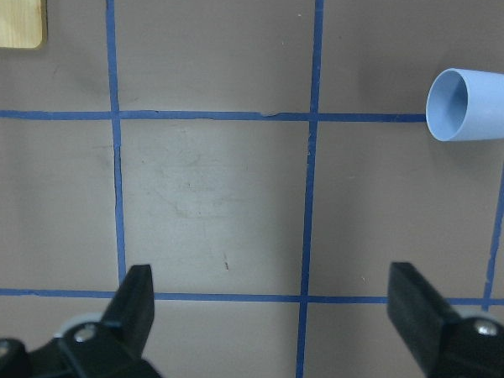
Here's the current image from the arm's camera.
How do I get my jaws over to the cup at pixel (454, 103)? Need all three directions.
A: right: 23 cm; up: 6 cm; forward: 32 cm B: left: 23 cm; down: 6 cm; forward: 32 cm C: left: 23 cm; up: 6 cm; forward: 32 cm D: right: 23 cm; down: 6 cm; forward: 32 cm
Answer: A
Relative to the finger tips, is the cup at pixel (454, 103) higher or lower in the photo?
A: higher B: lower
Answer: A
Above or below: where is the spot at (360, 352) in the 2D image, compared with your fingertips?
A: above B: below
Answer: B
